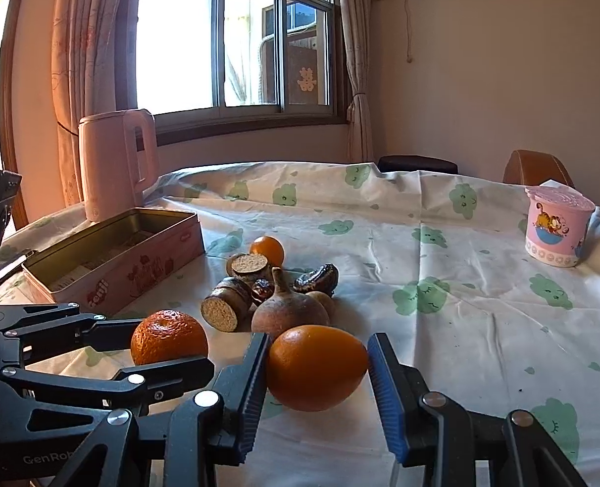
**Question:** So how much further back is the surface at (x=499, y=58) than the pink plastic kettle at (x=119, y=164), then? Use mm.
**Answer:** 1123 mm

**Question:** Distance of the surface at (x=482, y=56) from camera < 750 mm? (yes/no)
**Answer:** no

**Question:** For this image, is the camera closer to the surface at (x=100, y=131) or not, when compared with the surface at (x=428, y=29)? (yes/no)
**Answer:** yes

**Question:** The surface at (x=406, y=118) or the surface at (x=163, y=431), which one's closer?
**Answer:** the surface at (x=163, y=431)

